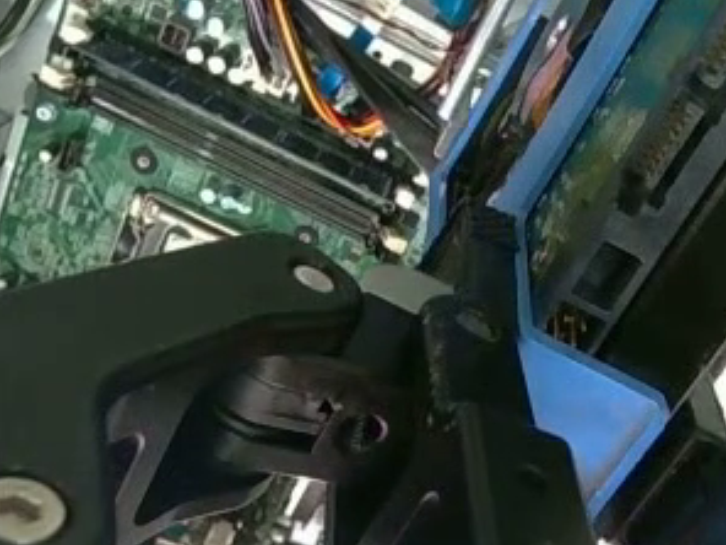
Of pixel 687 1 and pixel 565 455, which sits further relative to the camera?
pixel 687 1

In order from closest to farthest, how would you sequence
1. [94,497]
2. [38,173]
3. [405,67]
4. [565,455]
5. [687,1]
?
[94,497] → [565,455] → [687,1] → [405,67] → [38,173]

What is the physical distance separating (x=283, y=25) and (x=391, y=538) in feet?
0.902

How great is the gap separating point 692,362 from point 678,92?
0.117 ft

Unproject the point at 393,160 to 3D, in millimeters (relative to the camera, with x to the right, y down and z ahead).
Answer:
(14, -47, 420)

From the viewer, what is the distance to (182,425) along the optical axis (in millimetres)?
108

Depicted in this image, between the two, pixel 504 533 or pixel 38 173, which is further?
pixel 38 173

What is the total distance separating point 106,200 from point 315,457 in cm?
35.2

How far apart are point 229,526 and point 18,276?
15.4 cm

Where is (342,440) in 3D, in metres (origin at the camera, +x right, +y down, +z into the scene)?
(-0.002, 0.020, 0.117)

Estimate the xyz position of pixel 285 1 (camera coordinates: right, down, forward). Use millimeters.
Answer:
(-25, -93, 353)

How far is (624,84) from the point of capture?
133 millimetres

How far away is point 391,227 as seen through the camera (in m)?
0.422

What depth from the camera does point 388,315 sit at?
0.126m

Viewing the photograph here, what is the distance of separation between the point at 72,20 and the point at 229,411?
1.120ft

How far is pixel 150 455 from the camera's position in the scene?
102 millimetres

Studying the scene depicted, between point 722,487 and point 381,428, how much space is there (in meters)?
0.045

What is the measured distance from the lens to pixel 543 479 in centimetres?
9.1

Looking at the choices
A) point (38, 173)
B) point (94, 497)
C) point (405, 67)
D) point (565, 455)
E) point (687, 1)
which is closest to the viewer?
point (94, 497)

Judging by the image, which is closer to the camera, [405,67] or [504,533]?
[504,533]

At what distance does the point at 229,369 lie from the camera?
0.343 feet

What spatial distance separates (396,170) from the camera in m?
0.419

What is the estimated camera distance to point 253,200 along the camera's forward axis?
0.439 metres
